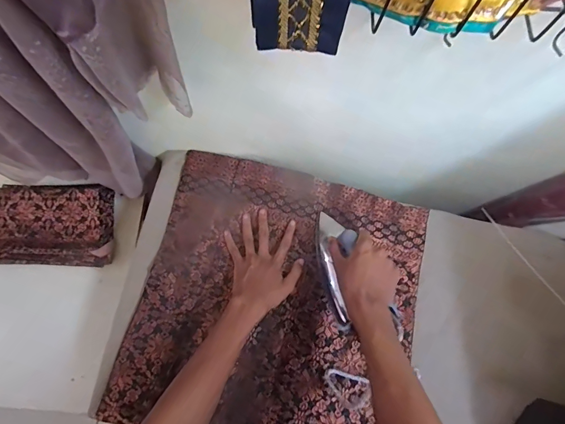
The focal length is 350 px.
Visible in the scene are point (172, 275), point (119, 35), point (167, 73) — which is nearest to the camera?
point (119, 35)

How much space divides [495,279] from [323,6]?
0.616 metres

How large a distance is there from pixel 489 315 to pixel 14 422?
1673mm

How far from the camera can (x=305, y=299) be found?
0.635 meters

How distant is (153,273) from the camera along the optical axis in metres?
0.613

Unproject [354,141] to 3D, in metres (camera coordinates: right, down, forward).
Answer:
(0.132, -0.132, 0.674)

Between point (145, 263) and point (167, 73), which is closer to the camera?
point (167, 73)

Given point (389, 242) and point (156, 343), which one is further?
point (389, 242)

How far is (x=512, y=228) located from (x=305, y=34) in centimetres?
77.8

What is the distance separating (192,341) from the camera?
582 millimetres

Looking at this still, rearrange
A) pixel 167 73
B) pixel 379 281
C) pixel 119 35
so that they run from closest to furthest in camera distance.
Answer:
pixel 119 35
pixel 167 73
pixel 379 281

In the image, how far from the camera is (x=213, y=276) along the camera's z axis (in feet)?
2.058

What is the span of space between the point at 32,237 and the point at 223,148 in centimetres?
46.1

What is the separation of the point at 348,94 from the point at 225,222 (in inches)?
12.39

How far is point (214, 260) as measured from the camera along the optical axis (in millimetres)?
640

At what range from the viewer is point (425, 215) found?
0.703 meters

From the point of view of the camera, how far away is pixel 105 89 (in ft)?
1.230

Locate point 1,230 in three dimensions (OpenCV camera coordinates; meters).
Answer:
(-0.617, 0.041, 0.733)

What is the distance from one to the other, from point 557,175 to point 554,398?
400 mm

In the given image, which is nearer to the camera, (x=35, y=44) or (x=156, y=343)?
(x=35, y=44)

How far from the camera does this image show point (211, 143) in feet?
2.317

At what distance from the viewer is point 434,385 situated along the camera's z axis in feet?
2.002

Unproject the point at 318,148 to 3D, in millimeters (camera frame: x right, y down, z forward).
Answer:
(68, -127, 714)
